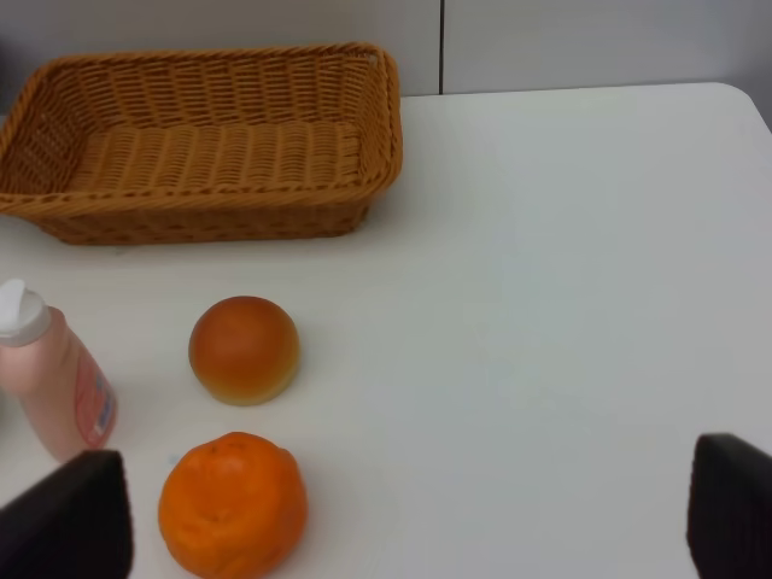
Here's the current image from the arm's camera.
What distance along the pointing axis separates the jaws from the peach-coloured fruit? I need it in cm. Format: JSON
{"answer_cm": 27.7}
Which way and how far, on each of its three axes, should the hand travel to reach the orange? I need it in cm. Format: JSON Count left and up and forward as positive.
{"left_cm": 7.6, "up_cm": -14.9, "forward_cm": 18.2}
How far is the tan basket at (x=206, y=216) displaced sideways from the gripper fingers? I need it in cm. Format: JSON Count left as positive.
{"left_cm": 12.7}
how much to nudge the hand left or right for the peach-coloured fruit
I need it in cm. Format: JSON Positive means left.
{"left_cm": 8.5}
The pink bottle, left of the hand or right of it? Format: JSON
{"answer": "left"}
